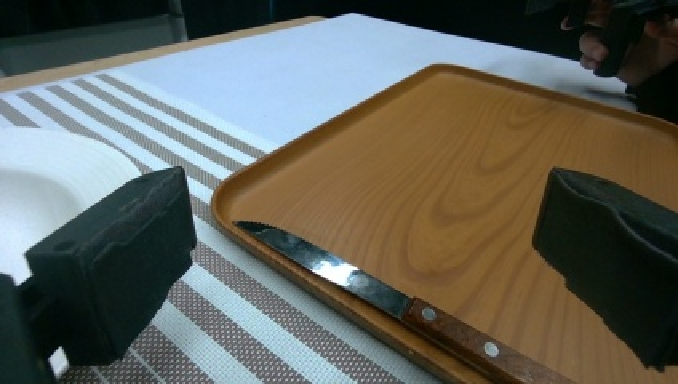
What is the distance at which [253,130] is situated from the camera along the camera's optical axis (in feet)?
0.961

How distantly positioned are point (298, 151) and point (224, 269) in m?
0.114

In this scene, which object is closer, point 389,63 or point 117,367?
point 117,367

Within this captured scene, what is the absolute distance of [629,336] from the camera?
0.206 feet

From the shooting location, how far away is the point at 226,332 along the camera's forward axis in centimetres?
14.8

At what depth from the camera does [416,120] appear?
0.328 m

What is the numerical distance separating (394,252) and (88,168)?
16.9cm

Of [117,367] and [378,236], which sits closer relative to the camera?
[117,367]

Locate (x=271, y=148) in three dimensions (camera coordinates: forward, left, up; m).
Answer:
(0.273, 0.052, 0.034)

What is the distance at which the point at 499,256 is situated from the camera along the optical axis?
0.639 ft

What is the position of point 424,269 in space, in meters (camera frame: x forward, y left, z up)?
(0.182, -0.046, -0.041)

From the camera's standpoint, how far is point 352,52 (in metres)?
0.504

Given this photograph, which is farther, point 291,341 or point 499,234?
point 499,234

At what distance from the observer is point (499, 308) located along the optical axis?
16.6 cm

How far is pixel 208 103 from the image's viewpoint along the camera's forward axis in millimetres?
329

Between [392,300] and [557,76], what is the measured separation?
49.6cm

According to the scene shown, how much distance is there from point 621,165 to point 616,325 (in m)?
0.298

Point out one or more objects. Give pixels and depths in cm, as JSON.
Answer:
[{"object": "blade", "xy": [327, 266], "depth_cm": 16.8}]
